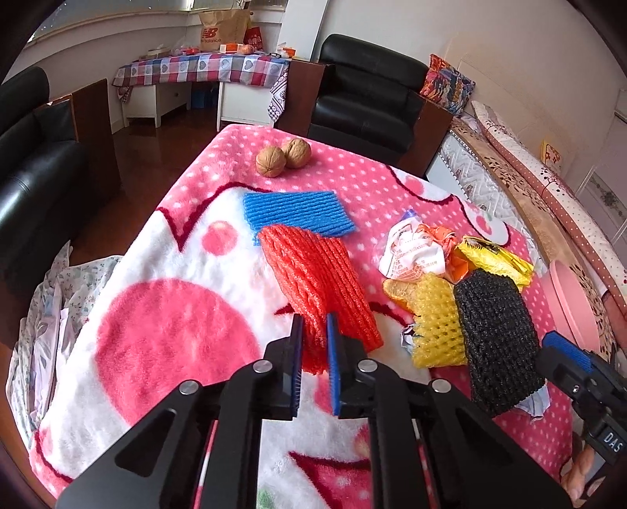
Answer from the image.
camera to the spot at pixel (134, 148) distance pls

Roughly 105.7 centimeters.

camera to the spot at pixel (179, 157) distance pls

Roughly 107.2 centimeters.

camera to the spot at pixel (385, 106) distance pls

Roughly 128.0 centimeters.

